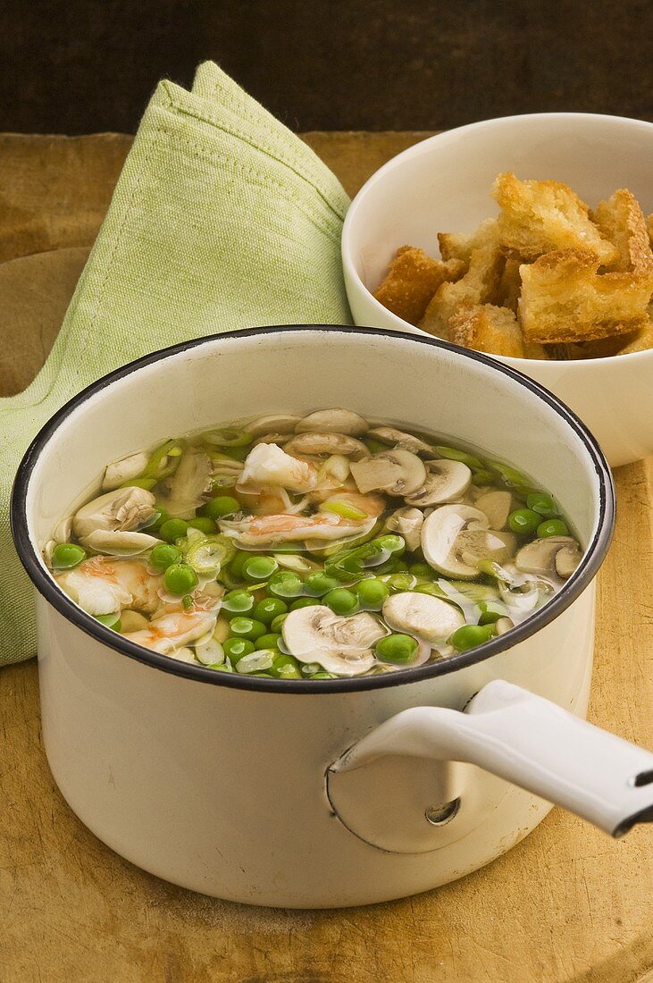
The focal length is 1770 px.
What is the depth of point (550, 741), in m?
0.380
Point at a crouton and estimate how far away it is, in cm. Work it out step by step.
Location: (546, 219)
Edge pixels: (492, 194), (615, 252)
Size in the image = √((615 − 492)² + (252 − 194)²) = 136 px
Real size ≈ 4.8 cm
Distance = focal length × real size ÷ size in the image = 1770 × 4.8 ÷ 136 = 62.5 cm
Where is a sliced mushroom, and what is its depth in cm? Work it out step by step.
Location: (332, 639)
Edge pixels: (282, 628), (370, 647)
Size in the image = √((370 − 282)² + (647 − 628)²) = 90 px
Real size ≈ 2.4 cm
Distance = focal length × real size ÷ size in the image = 1770 × 2.4 ÷ 90 = 47.2 cm
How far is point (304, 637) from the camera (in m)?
0.464
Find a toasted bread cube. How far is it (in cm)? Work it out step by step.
Location: (580, 298)
Edge pixels: (521, 297), (647, 302)
Size in the image = √((647 − 521)² + (302 − 297)²) = 126 px
Real size ≈ 4.2 cm
Distance = focal length × real size ÷ size in the image = 1770 × 4.2 ÷ 126 = 59.0 cm
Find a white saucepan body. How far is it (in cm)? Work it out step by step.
Location: (268, 735)
Edge pixels: (229, 897), (386, 332)
Size in the image = √((386 − 229)² + (897 − 332)²) = 586 px
Real size ≈ 14.9 cm
Distance = focal length × real size ÷ size in the image = 1770 × 14.9 ÷ 586 = 45.0 cm
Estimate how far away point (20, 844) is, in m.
0.478
